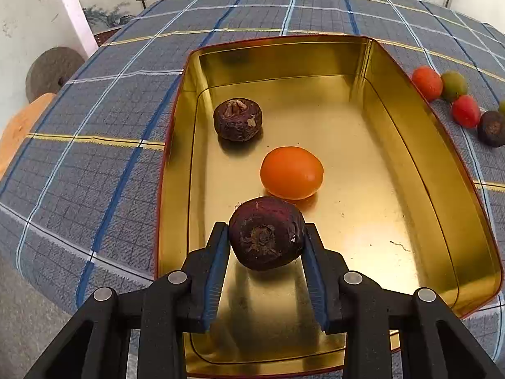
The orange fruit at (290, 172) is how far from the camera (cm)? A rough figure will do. 15 cm.
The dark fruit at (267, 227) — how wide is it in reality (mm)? 36 mm.
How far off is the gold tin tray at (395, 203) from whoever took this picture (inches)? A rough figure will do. 6 in.
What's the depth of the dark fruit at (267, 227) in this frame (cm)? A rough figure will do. 11 cm.
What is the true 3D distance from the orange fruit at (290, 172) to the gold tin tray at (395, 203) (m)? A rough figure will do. 0.08 m.
